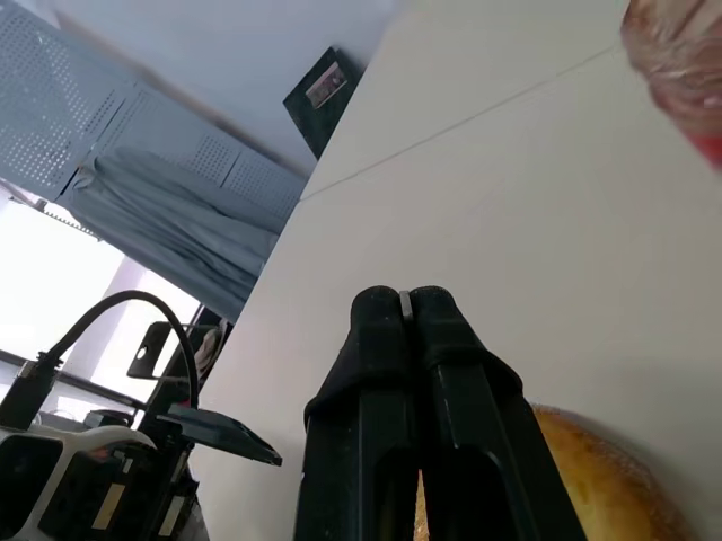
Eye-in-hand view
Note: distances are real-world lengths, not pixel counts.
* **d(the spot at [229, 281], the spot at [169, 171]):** 0.36 meters
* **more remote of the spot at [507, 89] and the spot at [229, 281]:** The spot at [229, 281]
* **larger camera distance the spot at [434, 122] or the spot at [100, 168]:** The spot at [100, 168]
